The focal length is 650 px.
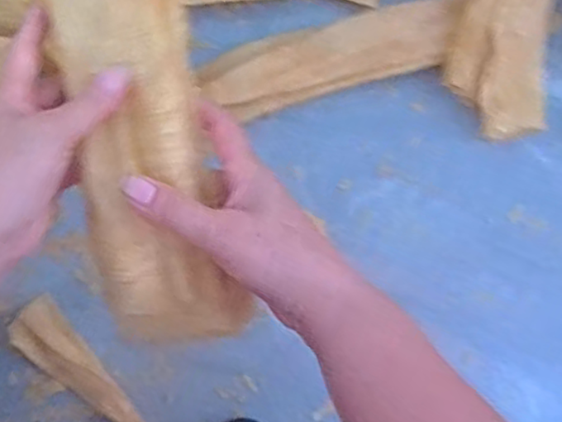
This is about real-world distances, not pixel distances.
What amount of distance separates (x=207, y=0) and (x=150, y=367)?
0.376 metres

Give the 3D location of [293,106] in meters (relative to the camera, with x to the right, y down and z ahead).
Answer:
(0.009, -0.108, 0.669)

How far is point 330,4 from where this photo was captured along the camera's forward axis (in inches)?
27.28

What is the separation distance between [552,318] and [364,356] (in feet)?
1.421

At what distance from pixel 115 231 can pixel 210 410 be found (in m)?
0.331

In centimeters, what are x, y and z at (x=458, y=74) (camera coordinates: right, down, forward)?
(16.8, -13.8, 68.3)

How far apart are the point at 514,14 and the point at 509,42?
28 mm

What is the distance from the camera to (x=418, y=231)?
69.3 centimetres

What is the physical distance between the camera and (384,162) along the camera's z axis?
69.1cm

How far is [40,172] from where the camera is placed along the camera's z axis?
317 mm

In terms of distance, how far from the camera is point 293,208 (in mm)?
361

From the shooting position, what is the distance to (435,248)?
691 millimetres

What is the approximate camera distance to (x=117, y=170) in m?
0.362

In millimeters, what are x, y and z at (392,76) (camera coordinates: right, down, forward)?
(108, -140, 689)

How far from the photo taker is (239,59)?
2.131 ft

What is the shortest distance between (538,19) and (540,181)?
0.525 feet

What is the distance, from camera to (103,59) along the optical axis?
0.361 meters

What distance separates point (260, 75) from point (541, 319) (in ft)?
1.171
